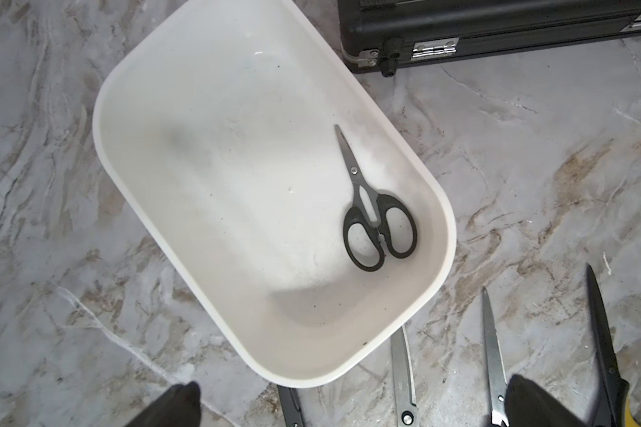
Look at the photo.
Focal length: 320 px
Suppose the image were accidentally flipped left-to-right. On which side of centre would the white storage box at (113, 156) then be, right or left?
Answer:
Right
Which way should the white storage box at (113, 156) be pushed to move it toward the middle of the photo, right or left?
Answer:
Right
